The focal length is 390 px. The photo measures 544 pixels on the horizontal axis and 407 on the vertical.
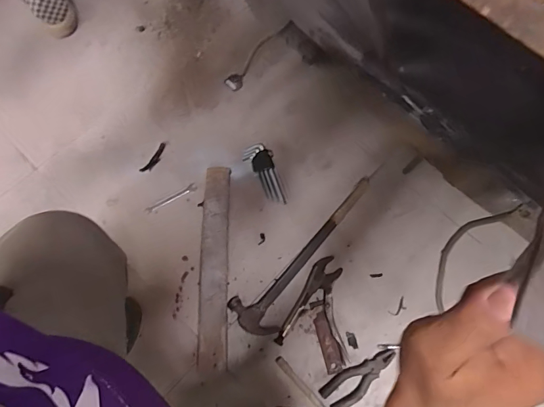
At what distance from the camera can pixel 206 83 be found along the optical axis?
3.353ft

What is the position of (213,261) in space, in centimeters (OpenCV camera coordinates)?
(-12.4, 12.4, 83.7)

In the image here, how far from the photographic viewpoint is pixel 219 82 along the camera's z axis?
1022mm

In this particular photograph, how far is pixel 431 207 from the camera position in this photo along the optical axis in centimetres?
89.9

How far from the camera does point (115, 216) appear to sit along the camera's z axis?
89.9 centimetres

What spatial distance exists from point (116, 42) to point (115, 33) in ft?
0.094

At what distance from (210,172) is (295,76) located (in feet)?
1.131

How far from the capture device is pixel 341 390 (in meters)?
0.786

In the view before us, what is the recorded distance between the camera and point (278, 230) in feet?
2.965

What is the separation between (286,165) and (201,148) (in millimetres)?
214

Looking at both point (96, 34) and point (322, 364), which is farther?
point (96, 34)

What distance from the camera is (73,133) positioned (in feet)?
3.166

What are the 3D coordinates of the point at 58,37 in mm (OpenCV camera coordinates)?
(-564, -440, 1037)

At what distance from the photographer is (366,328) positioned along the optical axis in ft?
2.737

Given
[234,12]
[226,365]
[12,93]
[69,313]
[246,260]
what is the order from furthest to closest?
[234,12]
[12,93]
[246,260]
[226,365]
[69,313]

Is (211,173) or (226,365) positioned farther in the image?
(211,173)

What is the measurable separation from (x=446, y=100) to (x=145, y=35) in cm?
97.7

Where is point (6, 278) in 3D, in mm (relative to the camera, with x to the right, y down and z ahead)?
(-331, 94, 488)

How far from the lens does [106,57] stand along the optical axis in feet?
3.373

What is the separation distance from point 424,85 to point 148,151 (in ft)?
2.552

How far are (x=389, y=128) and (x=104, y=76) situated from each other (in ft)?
2.413

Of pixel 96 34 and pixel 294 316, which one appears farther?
pixel 96 34

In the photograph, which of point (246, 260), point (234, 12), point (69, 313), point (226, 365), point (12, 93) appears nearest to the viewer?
point (69, 313)
